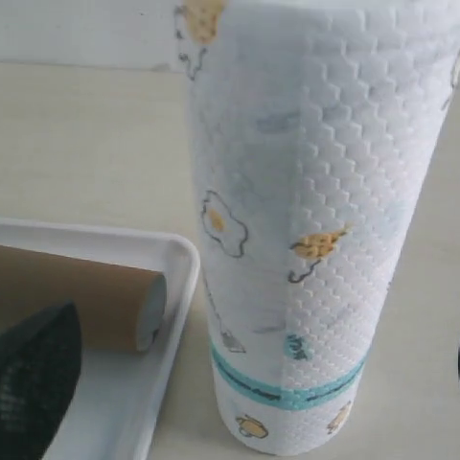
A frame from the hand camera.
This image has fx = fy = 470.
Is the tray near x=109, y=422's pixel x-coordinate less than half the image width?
Yes.
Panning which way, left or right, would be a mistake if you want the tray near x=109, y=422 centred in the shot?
Right.
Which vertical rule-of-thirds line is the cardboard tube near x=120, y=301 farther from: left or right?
Right.
